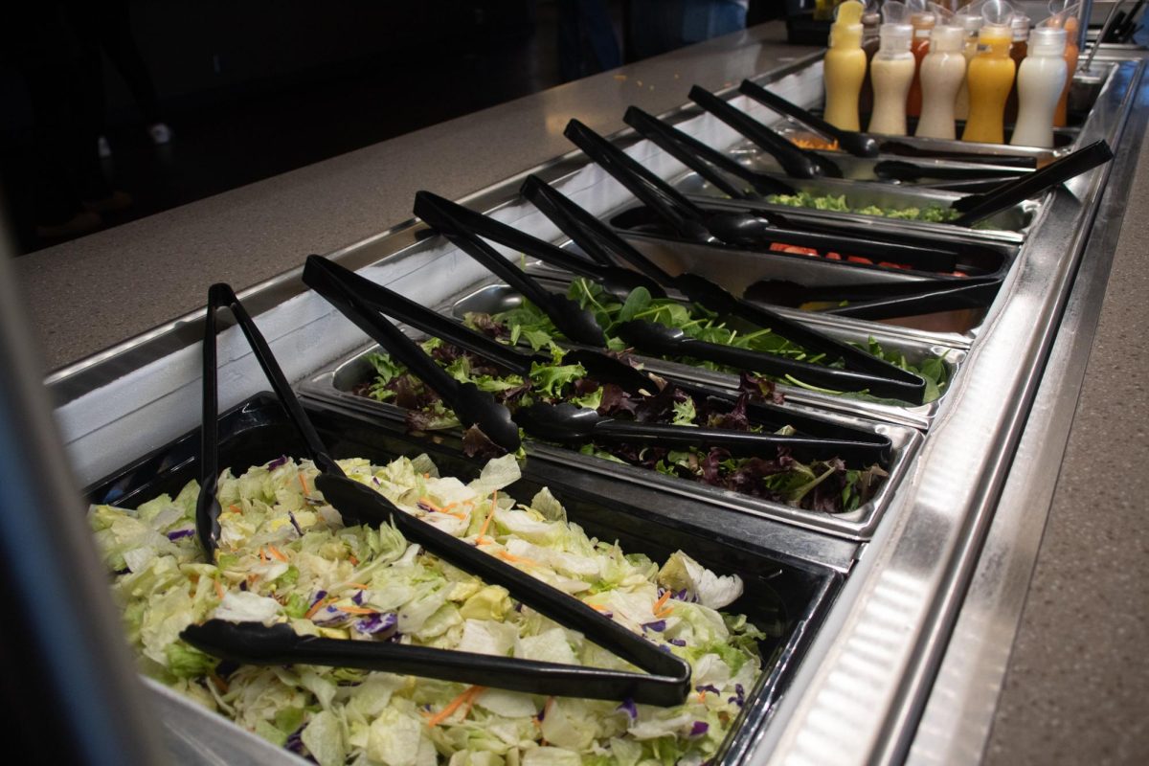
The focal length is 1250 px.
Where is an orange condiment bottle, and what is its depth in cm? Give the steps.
Location: (918, 56)
Endpoints: (912, 116), (924, 12)
Size in pixels = sqrt((924 - 912)**2 + (116 - 12)**2) = 105 px
True size ~ 17.8 cm
Depth = focal length * true size / size in pixels = 1250 * 17.8 / 105 = 211.9 cm
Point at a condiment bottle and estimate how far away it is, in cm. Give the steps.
Location: (1040, 87)
Endpoints: (1029, 145), (1050, 27)
Size in pixels = sqrt((1050 - 1029)**2 + (145 - 27)**2) = 120 px
True size ~ 18.5 cm
Depth = focal length * true size / size in pixels = 1250 * 18.5 / 120 = 192.7 cm
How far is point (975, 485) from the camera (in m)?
1.044
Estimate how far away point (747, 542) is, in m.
1.080
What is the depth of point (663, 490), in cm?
113.3
